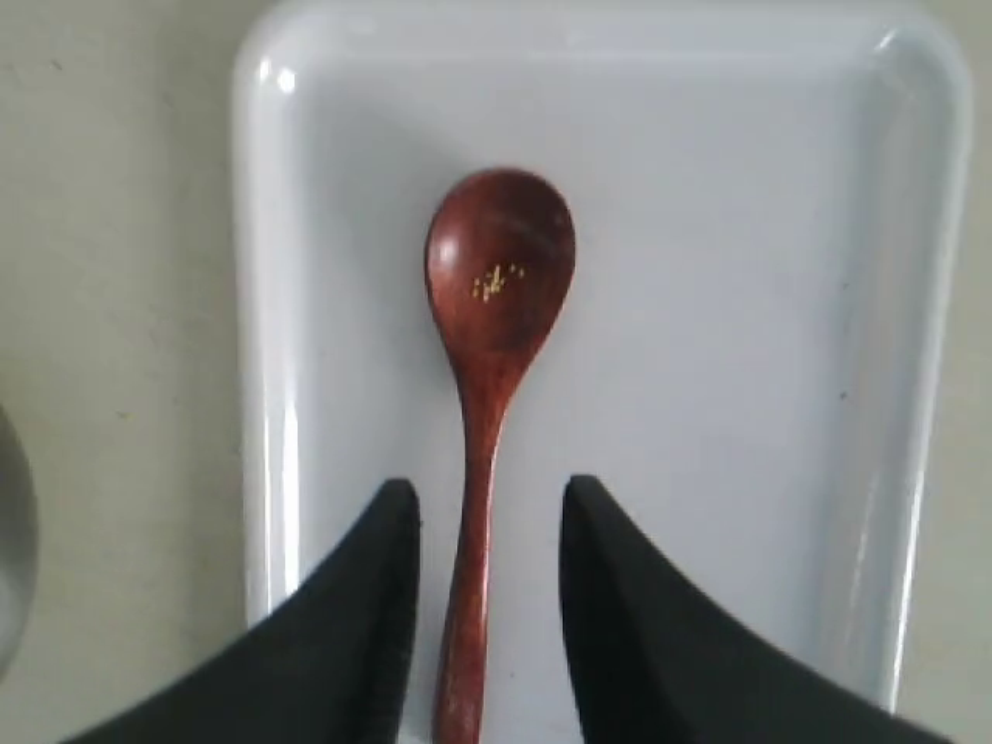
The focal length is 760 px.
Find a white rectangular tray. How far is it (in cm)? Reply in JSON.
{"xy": [729, 389], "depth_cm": 23.0}
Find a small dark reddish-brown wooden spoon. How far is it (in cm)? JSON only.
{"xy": [493, 310], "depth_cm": 21.0}
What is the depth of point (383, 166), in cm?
22.0
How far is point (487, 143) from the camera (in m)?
0.218
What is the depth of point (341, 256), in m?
0.225
